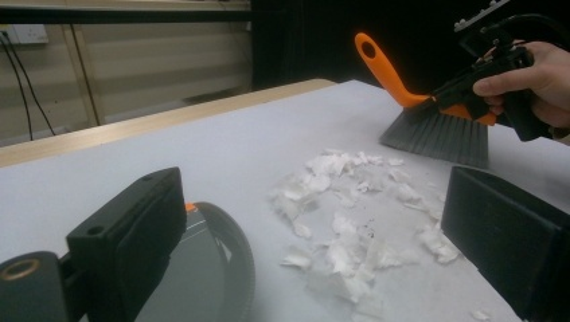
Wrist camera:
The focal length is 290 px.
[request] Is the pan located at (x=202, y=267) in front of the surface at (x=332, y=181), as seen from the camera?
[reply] yes
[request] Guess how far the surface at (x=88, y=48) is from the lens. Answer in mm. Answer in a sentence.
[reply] From the viewpoint of this photo, the surface at (x=88, y=48) is 1207 millimetres away.
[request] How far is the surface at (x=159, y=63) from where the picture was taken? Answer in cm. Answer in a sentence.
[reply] Seen from the camera, the surface at (x=159, y=63) lies at a depth of 144.0 centimetres.
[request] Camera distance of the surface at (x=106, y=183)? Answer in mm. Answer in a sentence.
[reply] From the viewpoint of this photo, the surface at (x=106, y=183) is 296 millimetres away.
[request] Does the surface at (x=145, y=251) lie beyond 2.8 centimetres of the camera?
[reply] yes
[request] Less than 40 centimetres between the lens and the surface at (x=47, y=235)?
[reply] yes
